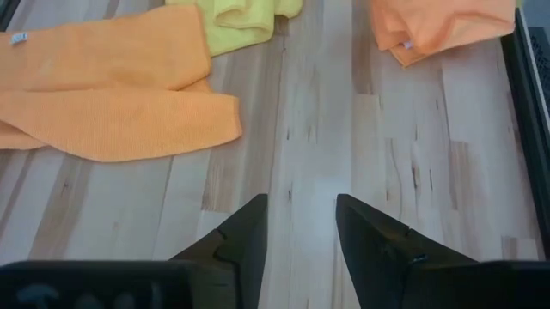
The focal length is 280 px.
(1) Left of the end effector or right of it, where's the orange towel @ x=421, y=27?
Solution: right
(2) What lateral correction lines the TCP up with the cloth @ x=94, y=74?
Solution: Looks like 258 mm left.
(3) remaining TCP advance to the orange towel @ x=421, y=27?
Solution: 309 mm in the pointing direction.
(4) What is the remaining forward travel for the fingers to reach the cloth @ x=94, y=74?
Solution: About 295 mm, forward only.
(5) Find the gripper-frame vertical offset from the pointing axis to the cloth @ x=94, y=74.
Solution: Go 29 mm up.
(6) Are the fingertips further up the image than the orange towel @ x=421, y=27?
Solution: No.
